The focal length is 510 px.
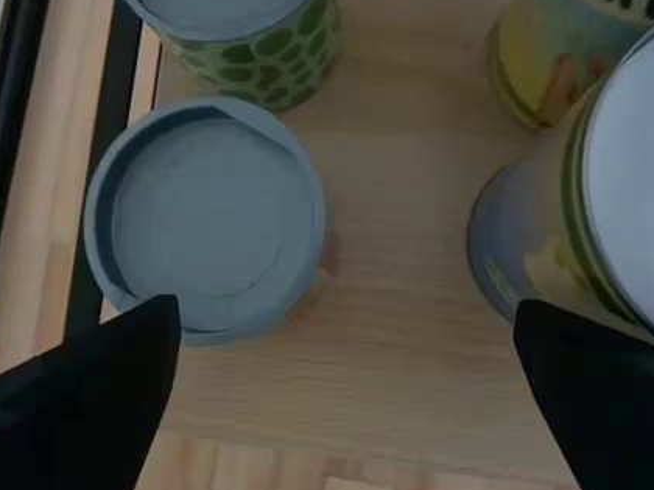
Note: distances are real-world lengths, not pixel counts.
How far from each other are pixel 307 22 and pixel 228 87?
3.9cm

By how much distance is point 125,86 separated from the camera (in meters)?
0.355

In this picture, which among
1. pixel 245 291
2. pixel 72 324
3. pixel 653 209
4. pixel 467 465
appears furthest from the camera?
pixel 72 324

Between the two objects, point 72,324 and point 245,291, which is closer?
point 245,291

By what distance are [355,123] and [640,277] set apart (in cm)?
12.6

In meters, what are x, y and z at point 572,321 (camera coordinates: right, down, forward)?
(0.045, 0.014, 0.094)

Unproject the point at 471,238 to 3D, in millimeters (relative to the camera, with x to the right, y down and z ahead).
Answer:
(49, -2, 173)

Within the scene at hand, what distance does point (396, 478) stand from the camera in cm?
31.3

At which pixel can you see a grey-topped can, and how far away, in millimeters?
(204, 218), 135 millimeters

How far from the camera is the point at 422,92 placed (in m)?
0.186

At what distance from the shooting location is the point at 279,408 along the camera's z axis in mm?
179

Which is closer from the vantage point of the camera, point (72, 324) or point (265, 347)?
point (265, 347)

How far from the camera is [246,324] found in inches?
4.93

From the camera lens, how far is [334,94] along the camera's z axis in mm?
190

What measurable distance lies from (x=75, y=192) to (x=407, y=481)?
0.966ft

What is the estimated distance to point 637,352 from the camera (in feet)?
0.263

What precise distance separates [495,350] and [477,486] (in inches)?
6.92

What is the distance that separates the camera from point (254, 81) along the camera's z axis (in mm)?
166
